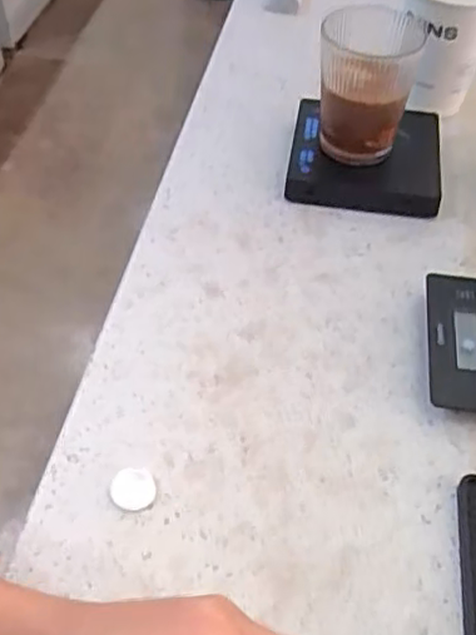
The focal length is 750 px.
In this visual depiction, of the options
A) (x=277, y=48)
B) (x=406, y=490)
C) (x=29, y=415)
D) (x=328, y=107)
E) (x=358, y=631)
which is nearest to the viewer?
(x=358, y=631)

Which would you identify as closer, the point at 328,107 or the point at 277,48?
the point at 328,107

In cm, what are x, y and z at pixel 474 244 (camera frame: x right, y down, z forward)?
(17.9, -5.5, 56.5)

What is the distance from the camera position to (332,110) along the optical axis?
576 millimetres

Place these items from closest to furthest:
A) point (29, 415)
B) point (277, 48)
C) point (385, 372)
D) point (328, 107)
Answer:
point (385, 372) < point (328, 107) < point (277, 48) < point (29, 415)

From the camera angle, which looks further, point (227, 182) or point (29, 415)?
point (29, 415)

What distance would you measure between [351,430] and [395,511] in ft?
0.190

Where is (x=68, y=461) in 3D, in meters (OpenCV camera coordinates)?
(-0.097, 0.083, 0.429)

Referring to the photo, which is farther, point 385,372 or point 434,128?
point 434,128

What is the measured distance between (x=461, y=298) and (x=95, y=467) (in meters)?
0.264

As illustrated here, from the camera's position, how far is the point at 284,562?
39.0cm

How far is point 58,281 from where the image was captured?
5.050 ft

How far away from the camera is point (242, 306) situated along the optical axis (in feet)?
1.691

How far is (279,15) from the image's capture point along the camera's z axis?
807mm

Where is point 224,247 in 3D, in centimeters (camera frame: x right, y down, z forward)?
(-0.9, -5.0, 55.0)

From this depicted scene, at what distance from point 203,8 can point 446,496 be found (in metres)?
2.567

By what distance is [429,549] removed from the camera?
395mm

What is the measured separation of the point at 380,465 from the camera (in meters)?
0.430

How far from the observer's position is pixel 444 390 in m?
0.451

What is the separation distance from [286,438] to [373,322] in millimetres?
116

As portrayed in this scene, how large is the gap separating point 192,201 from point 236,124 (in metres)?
0.115

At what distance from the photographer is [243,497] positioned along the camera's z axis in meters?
0.411

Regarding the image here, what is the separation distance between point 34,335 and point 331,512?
114.3 centimetres
